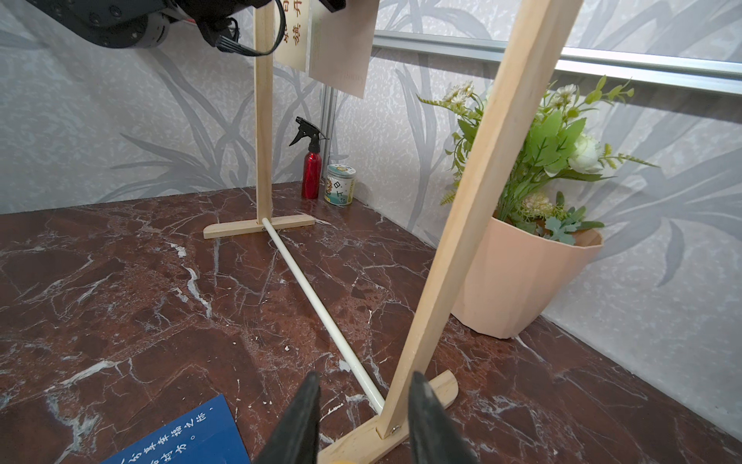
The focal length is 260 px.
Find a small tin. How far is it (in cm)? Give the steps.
Pixel: (341, 174)
Opposite edges: (325, 183), (354, 186)
Span in the image = sqrt((354 - 325)**2 + (186 - 183)**2) = 29 px
Physical span ~ 7.8 cm
Distance from the camera = focal length * physical span / span in the image = 260 * 7.8 / 29 = 69.9 cm
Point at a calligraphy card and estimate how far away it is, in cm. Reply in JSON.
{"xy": [199, 439], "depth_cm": 23.9}
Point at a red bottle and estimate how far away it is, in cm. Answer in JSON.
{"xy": [307, 129], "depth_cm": 66.1}
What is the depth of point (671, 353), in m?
0.414
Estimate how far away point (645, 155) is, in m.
0.394
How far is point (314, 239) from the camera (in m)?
0.560
